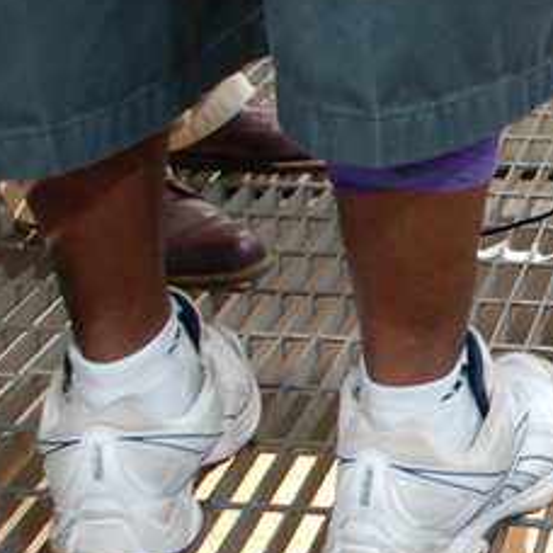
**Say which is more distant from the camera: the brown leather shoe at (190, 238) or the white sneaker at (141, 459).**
The brown leather shoe.

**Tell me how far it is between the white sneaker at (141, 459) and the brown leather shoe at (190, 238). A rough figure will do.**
19 in.

